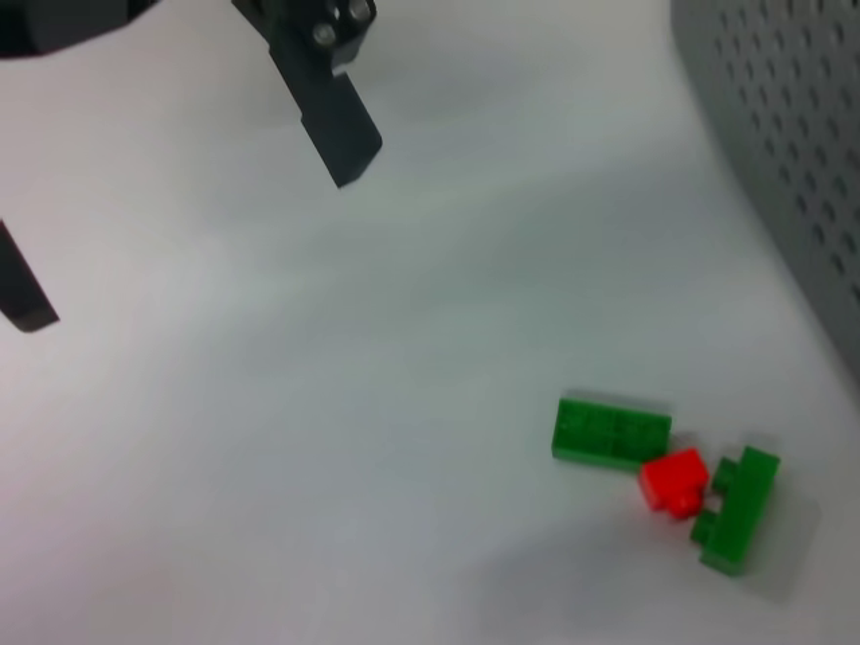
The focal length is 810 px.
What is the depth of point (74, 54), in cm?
35.0
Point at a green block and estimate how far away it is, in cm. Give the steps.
Location: (601, 436)
Edges: (554, 427), (667, 446)
Size in pixels = √((667 - 554)² + (446 - 427)²) = 115 px
True size ≈ 3.1 cm
Depth = focal length × true size / size in pixels = 810 × 3.1 / 115 = 21.8 cm
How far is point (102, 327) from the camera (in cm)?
28.5
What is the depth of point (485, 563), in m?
0.230
